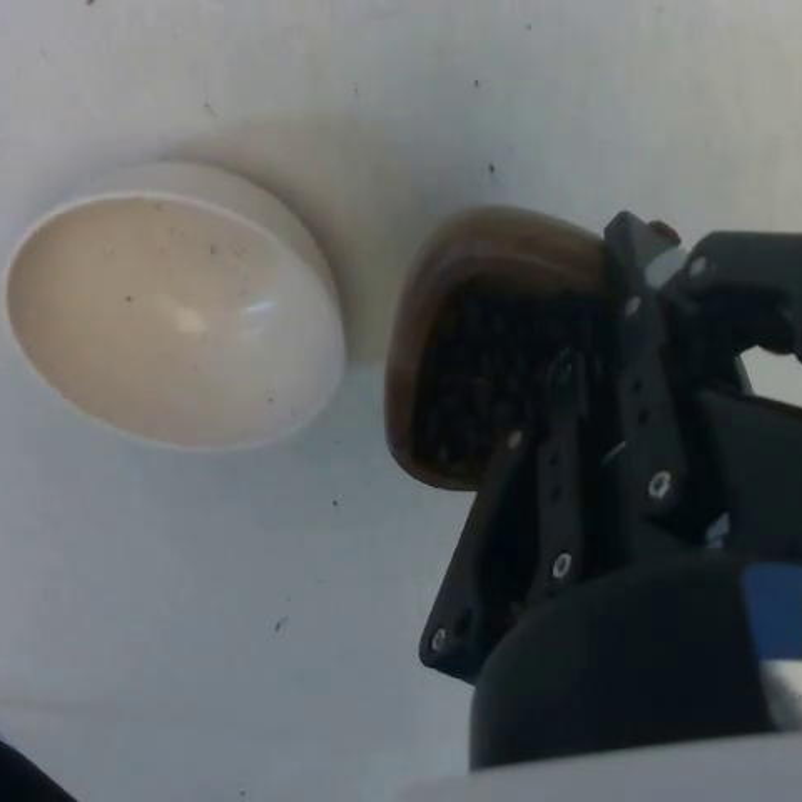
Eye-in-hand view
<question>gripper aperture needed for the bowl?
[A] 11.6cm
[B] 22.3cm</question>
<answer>[A]</answer>
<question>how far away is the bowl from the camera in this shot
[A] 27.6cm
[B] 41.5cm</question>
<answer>[B]</answer>
